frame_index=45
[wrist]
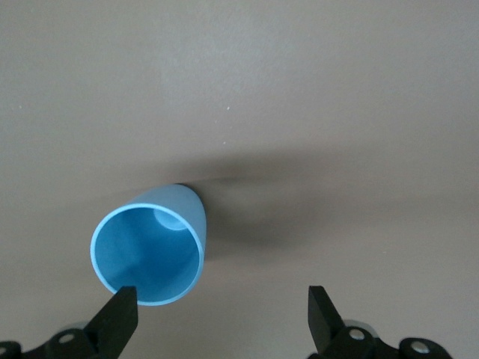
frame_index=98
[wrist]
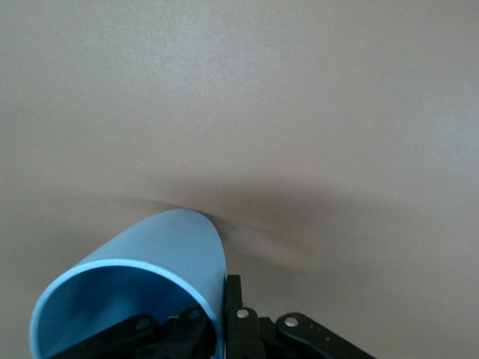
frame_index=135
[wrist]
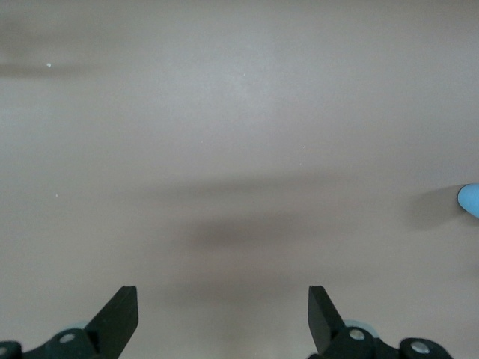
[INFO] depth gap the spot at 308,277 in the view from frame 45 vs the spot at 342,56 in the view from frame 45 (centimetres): 6
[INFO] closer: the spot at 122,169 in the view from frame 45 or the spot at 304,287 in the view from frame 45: spot at 122,169 in the view from frame 45
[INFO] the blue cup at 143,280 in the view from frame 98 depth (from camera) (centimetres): 19
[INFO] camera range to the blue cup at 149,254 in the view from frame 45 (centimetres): 27
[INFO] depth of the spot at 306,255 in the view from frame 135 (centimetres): 61
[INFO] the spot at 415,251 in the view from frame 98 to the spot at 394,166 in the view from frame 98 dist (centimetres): 7
